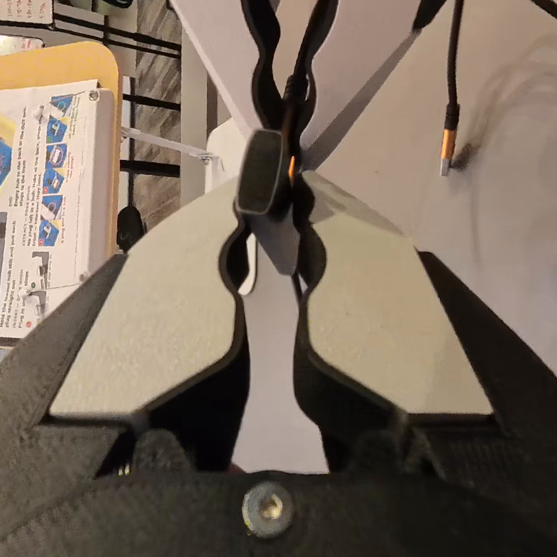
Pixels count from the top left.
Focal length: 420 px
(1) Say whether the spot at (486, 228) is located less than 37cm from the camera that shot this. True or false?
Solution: true
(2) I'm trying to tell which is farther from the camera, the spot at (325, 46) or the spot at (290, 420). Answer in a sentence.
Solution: Comparing how far the spot at (325, 46) and the spot at (290, 420) are from the camera, the farther is the spot at (290, 420).
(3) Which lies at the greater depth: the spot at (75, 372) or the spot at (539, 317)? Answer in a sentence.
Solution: Comparing the spot at (75, 372) with the spot at (539, 317), the object at greater depth is the spot at (539, 317).
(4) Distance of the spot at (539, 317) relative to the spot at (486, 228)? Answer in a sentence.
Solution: The estimated distance from the spot at (539, 317) to the spot at (486, 228) is 5.3cm.
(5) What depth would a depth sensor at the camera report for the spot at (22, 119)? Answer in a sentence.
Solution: The camera is separated from the spot at (22, 119) by 45.9cm.
